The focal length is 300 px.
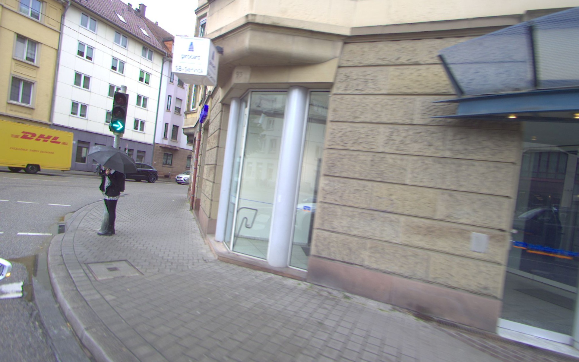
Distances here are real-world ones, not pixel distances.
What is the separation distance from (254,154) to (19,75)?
27.3 metres

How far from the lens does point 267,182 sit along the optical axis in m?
6.94

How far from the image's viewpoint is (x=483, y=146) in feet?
11.9

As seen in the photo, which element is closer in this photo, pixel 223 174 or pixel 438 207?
pixel 438 207

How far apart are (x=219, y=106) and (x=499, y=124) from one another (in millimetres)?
5389

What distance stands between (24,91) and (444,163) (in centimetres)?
3204

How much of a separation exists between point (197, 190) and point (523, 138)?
9649 millimetres

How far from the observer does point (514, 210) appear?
352cm

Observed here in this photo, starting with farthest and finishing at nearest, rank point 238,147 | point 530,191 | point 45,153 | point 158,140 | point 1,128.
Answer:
1. point 158,140
2. point 45,153
3. point 1,128
4. point 530,191
5. point 238,147

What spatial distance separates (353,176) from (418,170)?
0.84 metres

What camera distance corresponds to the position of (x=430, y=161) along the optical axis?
12.5ft

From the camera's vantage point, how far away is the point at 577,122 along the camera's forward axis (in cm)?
315

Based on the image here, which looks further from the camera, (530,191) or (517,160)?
(530,191)

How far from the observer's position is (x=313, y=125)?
6.76 meters

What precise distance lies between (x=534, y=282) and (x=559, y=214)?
5.04ft

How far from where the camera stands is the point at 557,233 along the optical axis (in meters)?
6.50

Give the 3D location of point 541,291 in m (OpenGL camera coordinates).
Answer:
(4.78, -1.88, -5.67)

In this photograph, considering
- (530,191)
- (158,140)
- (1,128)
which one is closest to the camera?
(530,191)

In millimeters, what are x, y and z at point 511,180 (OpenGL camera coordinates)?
(2598, 94, -3496)

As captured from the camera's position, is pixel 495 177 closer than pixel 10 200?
Yes

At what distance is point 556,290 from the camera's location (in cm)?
613

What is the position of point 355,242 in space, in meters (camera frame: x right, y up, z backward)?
(0.91, -0.72, -4.18)

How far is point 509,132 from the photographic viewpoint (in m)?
3.49
